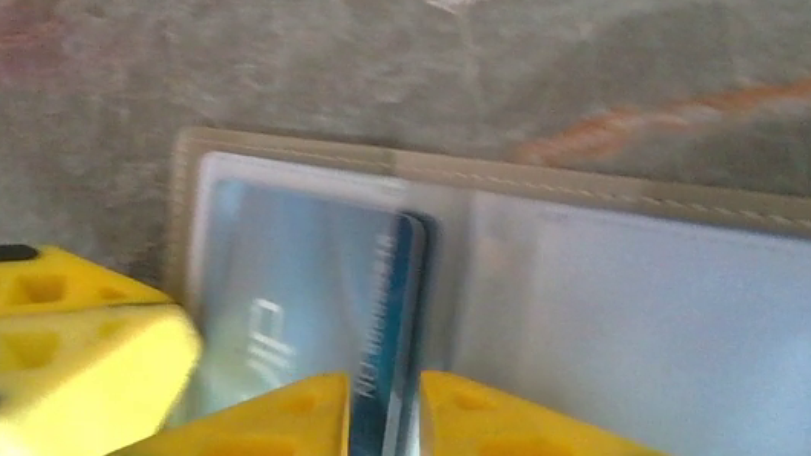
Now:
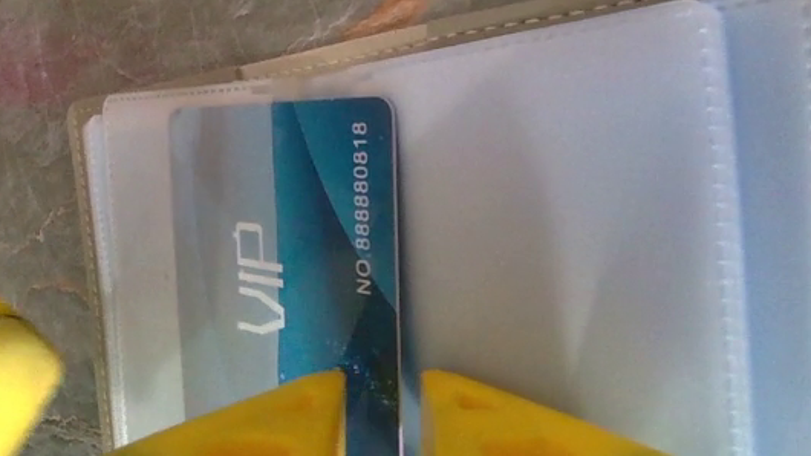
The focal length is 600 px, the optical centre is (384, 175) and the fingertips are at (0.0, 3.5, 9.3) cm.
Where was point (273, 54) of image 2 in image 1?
[421, 149]
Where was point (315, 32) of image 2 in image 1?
[480, 139]
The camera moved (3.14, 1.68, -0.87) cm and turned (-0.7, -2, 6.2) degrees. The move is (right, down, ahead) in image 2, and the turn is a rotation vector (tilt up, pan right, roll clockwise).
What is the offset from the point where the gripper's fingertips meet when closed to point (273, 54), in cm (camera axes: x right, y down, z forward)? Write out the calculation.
In image 1: (421, 149)
Lens distortion: small
Without the rotation = (421, 149) rotated by (0.7, 2, -6.2) degrees = (439, 137)
Disparity in x = 439 - 273 = 166 px
Pixels from centre = 439 - 384 = 55 px
Depth = (focal length · move right - pixels from centre · move ahead) / disparity = (600 · 3.14 - 55 · (-0.87)) / 166 = (1884 - (-47.85)) / 166 = 1931.85 / 166 = 11.6 cm
Right of the camera = (x - centre x) · depth / focal length = (273 - 384) · 11.6 / 600 = -2.1 cm
Down from the camera = (y - centre y) · depth / focal length = (54 - 175) · 11.6 / 600 = -2.3 cm
Offset = (right, down, depth) - fingertips = (-2.1, -2.3, 11.6) - (0.0, 3.5, 9.3) = (-2.1, -5.8, 2.3) cm
Would the fingertips close on that exact spot? no
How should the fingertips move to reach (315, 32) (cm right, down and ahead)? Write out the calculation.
In image 1: (480, 139)
Lens distortion: small
Without the rotation = (480, 139) rotated by (0.7, 2, -6.2) degrees = (497, 120)
Disparity in x = 497 - 315 = 182 px
Pixels from centre = 497 - 384 = 113 px
Depth = (focal length · move right - pixels from centre · move ahead) / disparity = (600 · 3.14 - 113 · (-0.87)) / 182 = (1884 - (-98.31)) / 182 = 1982.31 / 182 = 10.9 cm
Right of the camera = (x - centre x) · depth / focal length = (315 - 384) · 10.9 / 600 = -1.3 cm
Down from the camera = (y - centre y) · depth / focal length = (32 - 175) · 10.9 / 600 = -2.6 cm
Offset = (right, down, depth) - fingertips = (-1.3, -2.6, 10.9) - (0.0, 3.5, 9.3) = (-1.3, -6.1, 1.6) cm
Would the fingertips close on that exact spot? no
